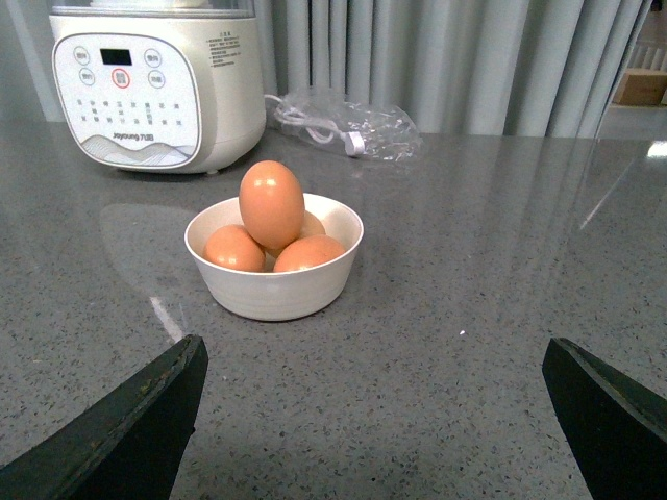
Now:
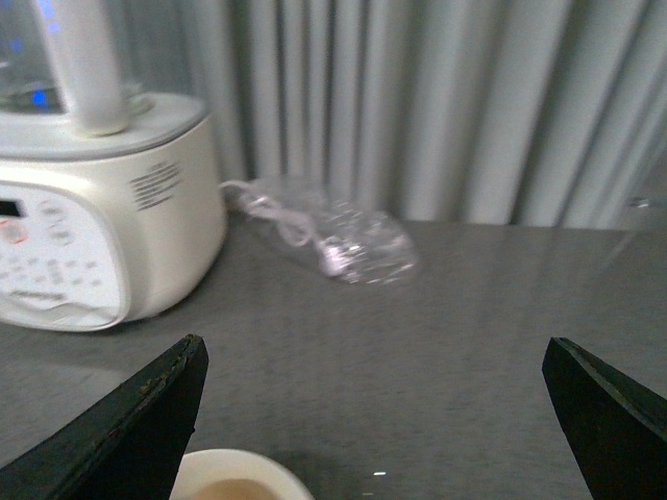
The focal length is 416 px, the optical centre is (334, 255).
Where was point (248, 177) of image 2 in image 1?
[281, 94]
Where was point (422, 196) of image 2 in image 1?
[428, 110]
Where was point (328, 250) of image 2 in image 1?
[350, 134]
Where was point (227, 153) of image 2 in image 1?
[264, 71]
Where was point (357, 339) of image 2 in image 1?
[376, 186]
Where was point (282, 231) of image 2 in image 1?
[311, 132]
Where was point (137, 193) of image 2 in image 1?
[211, 51]
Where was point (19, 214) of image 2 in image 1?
[128, 61]
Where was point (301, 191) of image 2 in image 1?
[326, 98]
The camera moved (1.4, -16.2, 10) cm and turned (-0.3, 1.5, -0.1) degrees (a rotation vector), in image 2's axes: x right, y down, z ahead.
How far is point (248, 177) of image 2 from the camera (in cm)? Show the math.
In image 1: (281, 94)
Lens distortion: small
With the camera's turn undone = (281, 94) rotated by (0.3, -1.5, 0.1) degrees = (270, 91)
Shift in y = 91 - 177 = -86 px
Pixels from centre = 91 - 255 = -164 px
Depth = (focal length * move down - pixels from centre * move ahead) / shift = (416 * (-16.2) - (-164) * 10) / (-86) = (-6739.2 - (-1640)) / (-86) = -5099.2 / (-86) = 59.3 cm
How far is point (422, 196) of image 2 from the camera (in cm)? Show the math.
In image 1: (428, 110)
Lens distortion: small
With the camera's turn undone = (428, 110) rotated by (0.3, -1.5, 0.1) degrees = (417, 109)
Shift in y = 109 - 196 = -87 px
Pixels from centre = 109 - 255 = -146 px
Depth = (focal length * move down - pixels from centre * move ahead) / shift = (416 * (-16.2) - (-146) * 10) / (-87) = (-6739.2 - (-1460)) / (-87) = -5279.2 / (-87) = 60.7 cm
